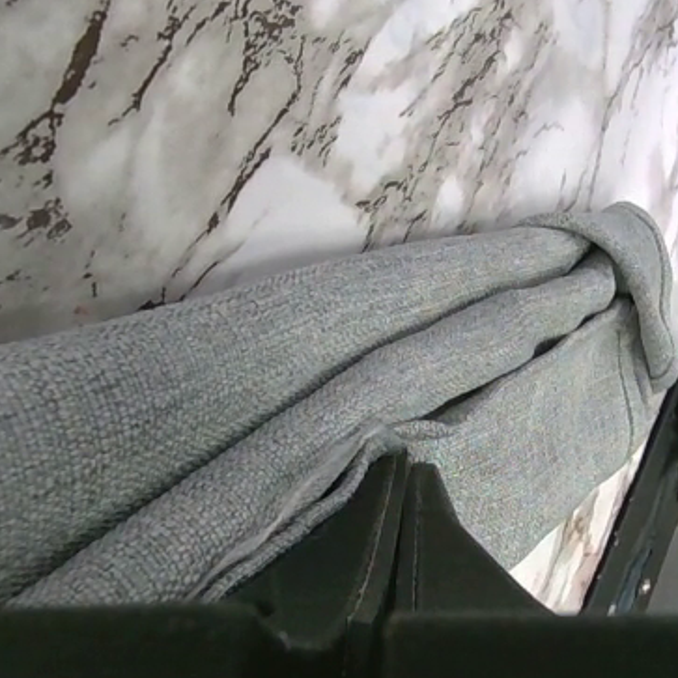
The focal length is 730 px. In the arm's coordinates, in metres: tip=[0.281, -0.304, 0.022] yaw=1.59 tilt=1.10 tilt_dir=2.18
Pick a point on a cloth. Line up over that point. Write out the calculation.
Cloth: pixel (141, 456)
Where the gripper would land: (373, 467)
Error right in the picture ≈ -0.062 m
Error up in the picture ≈ 0.031 m
Picture right, in the arm's axes = (cos(yaw), sin(yaw)) = (cos(1.59), sin(1.59)) = (-0.019, 1.000)
Picture up, in the arm's axes = (-sin(yaw), cos(yaw)) = (-1.000, -0.019)
Move = error right * picture right + error up * picture up = -0.062 * (-0.019, 1.000) + 0.031 * (-1.000, -0.019) = (-0.030, -0.063) m
New position = tip + move = (0.281, -0.304) + (-0.030, -0.063) = (0.251, -0.367) m
Length of the move = sqrt((-0.030)^2 + (-0.063)^2) = 0.070 m
Already lined up (within 0.02 m)? 0.070 >= 0.02, so no
